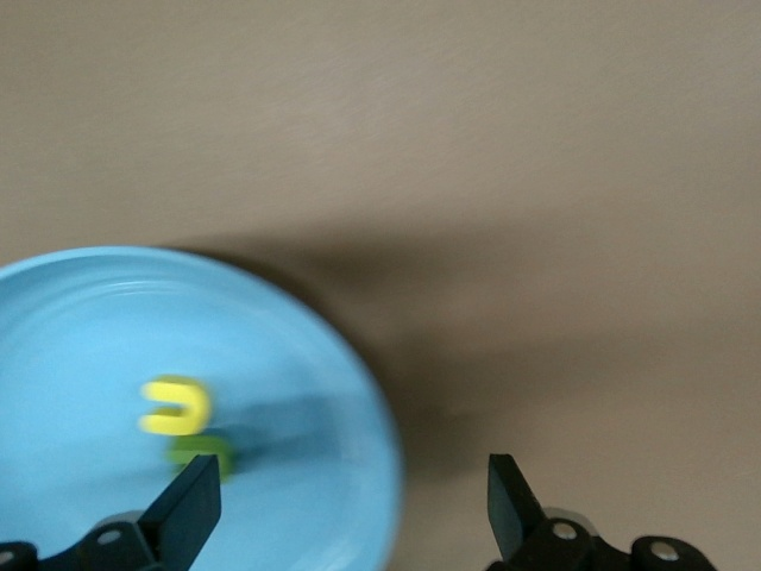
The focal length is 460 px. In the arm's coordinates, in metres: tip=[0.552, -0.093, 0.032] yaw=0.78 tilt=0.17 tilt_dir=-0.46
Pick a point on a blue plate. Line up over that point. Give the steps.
Blue plate: at (357, 406)
Spot straight below the gripper: (355, 426)
Offset right in the image ≈ 0.001 m
Offset up in the image ≈ 0.011 m
Image right, in the arm's axes = (cos(yaw), sin(yaw)) = (cos(0.78), sin(0.78)) = (0.711, 0.703)
Image up, in the arm's axes = (-sin(yaw), cos(yaw)) = (-0.703, 0.711)
Move = offset right * image right + offset up * image up = 0.001 * (0.711, 0.703) + 0.011 * (-0.703, 0.711) = (-0.007, 0.009) m
New position = tip + move = (0.552, -0.093) + (-0.007, 0.009) = (0.545, -0.084) m
Length of the move = sqrt((-0.007)^2 + 0.009^2) = 0.011 m
Lined up before moving (within 0.02 m)? 0.011 < 0.02, so yes
